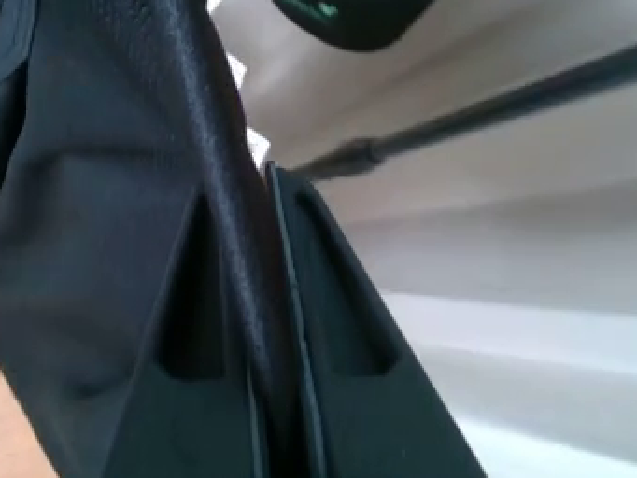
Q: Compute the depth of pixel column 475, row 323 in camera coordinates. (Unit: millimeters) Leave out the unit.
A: 843
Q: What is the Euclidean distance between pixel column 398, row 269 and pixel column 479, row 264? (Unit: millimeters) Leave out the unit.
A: 167
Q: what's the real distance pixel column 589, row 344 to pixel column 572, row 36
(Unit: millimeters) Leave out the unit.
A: 322
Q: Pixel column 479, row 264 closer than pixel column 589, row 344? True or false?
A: False
